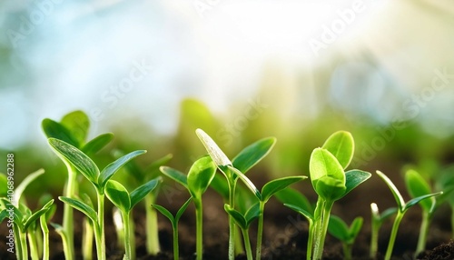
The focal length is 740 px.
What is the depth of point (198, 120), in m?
0.514
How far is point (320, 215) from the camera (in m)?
0.334
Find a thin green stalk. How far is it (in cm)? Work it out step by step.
Location: (152, 226)
Edge pixels: (149, 194), (153, 255)
Span in pixels = √((153 − 149)² + (255 − 194)²) = 61 px
Physical span ≈ 3.3 cm
Depth = focal length × physical span / span in pixels = 740 × 3.3 / 61 = 40.0 cm
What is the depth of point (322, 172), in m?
0.319
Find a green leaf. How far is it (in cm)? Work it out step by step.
Location: (75, 159)
Edge pixels: (49, 138), (97, 176)
Span in pixels = √((97 − 49)² + (176 − 138)²) = 61 px
Physical span ≈ 2.7 cm
Depth = focal length × physical span / span in pixels = 740 × 2.7 / 61 = 32.8 cm
